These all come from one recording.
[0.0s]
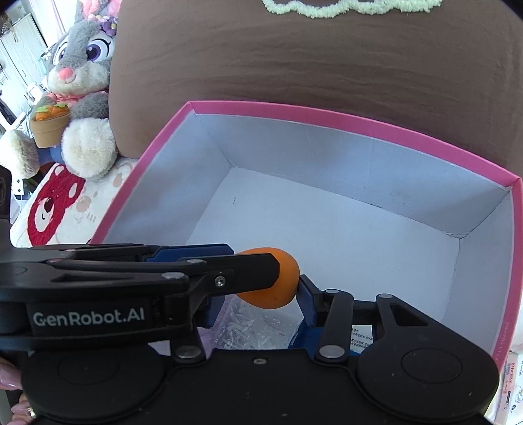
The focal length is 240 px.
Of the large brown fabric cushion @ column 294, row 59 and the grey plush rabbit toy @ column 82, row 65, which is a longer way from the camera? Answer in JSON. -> {"value": "grey plush rabbit toy"}
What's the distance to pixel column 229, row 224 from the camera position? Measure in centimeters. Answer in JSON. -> {"value_cm": 26.5}
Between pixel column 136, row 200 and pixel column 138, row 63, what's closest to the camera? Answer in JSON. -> {"value": "pixel column 136, row 200"}
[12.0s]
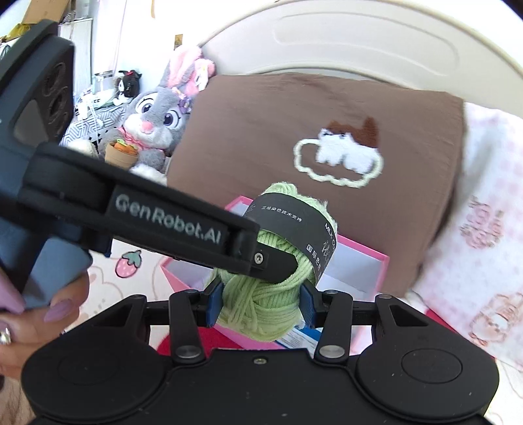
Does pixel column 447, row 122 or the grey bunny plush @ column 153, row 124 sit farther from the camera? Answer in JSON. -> {"value": "grey bunny plush @ column 153, row 124"}
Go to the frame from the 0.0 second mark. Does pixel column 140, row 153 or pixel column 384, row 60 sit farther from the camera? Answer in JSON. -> {"value": "pixel column 140, row 153"}
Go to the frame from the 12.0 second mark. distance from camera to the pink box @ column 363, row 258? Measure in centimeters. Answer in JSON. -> {"value_cm": 36.4}
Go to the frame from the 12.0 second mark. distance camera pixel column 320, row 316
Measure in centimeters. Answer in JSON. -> {"value_cm": 9.6}
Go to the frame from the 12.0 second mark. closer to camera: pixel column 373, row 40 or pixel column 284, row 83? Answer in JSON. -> {"value": "pixel column 373, row 40"}
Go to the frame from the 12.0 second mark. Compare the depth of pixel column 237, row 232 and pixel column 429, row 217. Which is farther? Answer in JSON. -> {"value": "pixel column 429, row 217"}
